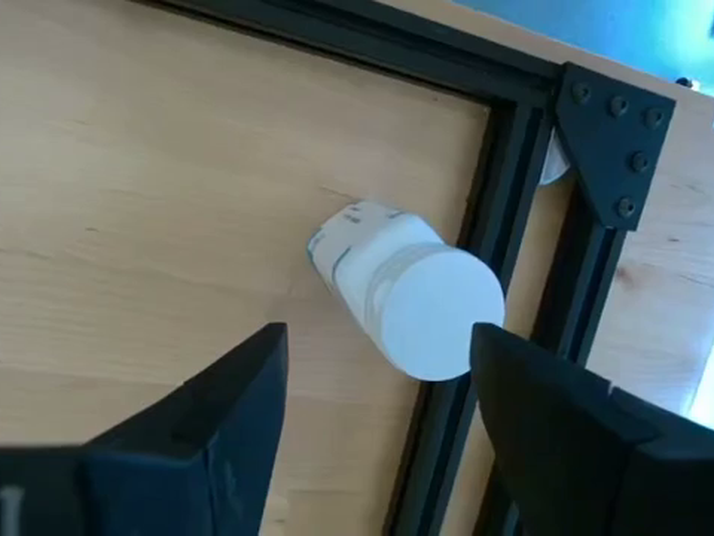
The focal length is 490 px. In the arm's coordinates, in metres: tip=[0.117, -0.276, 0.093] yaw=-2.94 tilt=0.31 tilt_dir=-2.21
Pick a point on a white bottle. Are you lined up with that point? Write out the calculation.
White bottle: at (418, 291)
Where the gripper would land: (322, 290)
Error right in the image: about 0.020 m
Error up in the image: about 0.008 m
Image right, in the arm's axes = (cos(yaw), sin(yaw)) = (cos(-2.94), sin(-2.94)) = (-0.980, -0.200)
Image up, in the arm's axes = (-sin(yaw), cos(yaw)) = (0.200, -0.980)
Move = error right * image right + error up * image up = 0.020 * (-0.980, -0.200) + 0.008 * (0.200, -0.980) = (-0.018, -0.012) m
Goal = tip + move = (0.117, -0.276) + (-0.018, -0.012) = (0.099, -0.288) m
Length of the move = sqrt((-0.018)^2 + (-0.012)^2) = 0.022 m
Lined up (within 0.02 m)? 0.022 >= 0.02, so no
